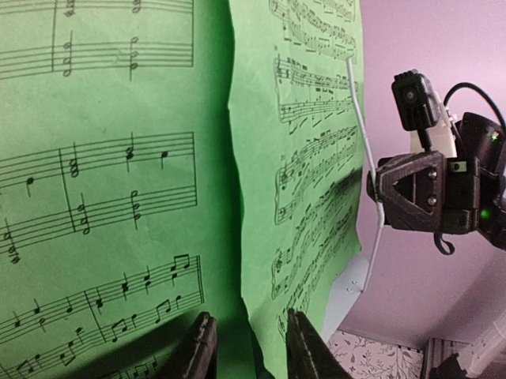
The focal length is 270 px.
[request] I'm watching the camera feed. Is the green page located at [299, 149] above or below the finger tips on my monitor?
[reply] Above.
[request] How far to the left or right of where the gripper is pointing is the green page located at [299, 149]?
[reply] Right by 2.4cm.
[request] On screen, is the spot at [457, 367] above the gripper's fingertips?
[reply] No.
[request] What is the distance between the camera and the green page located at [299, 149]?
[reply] 13.3cm.
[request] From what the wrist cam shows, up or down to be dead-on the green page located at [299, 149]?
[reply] Up.
